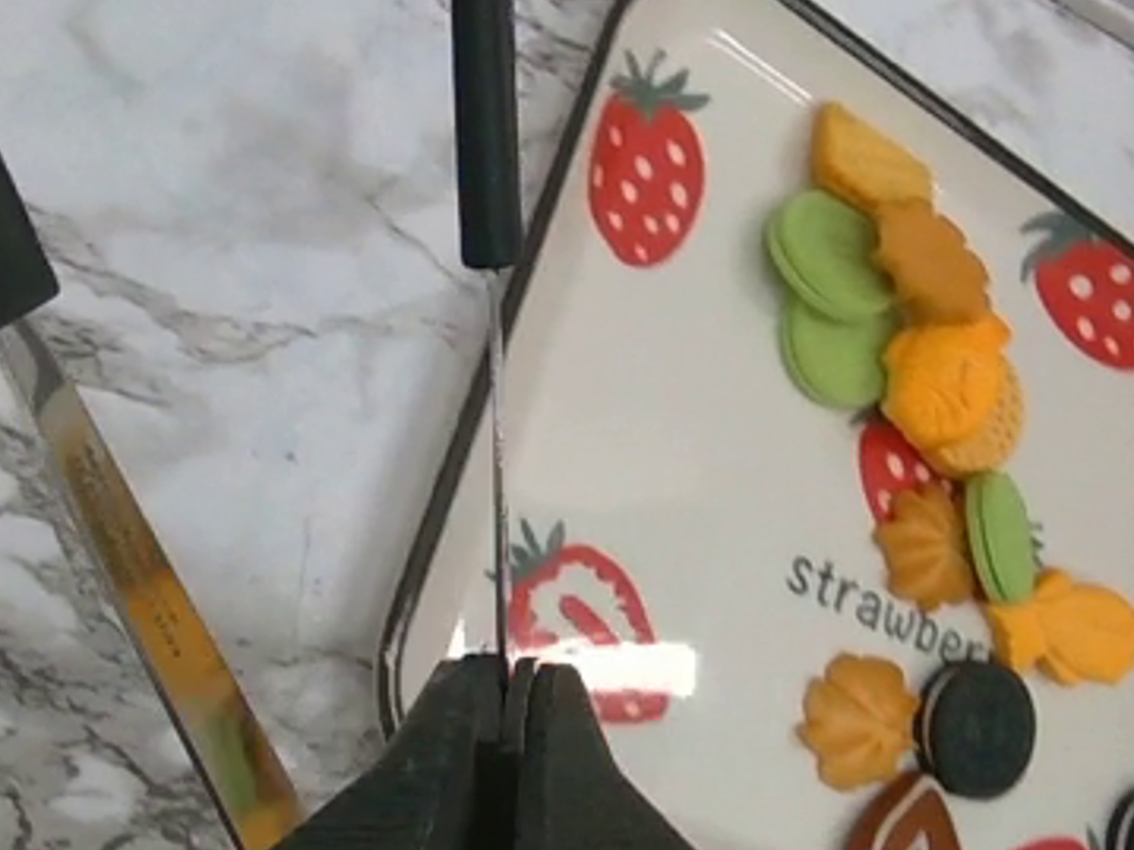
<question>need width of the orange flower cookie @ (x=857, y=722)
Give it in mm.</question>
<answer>36 mm</answer>
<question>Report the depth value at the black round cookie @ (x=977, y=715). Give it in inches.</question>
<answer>15.8 in</answer>
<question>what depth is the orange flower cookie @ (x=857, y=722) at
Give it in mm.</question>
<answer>378 mm</answer>
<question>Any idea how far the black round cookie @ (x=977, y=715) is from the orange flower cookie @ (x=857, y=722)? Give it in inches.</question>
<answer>2.0 in</answer>
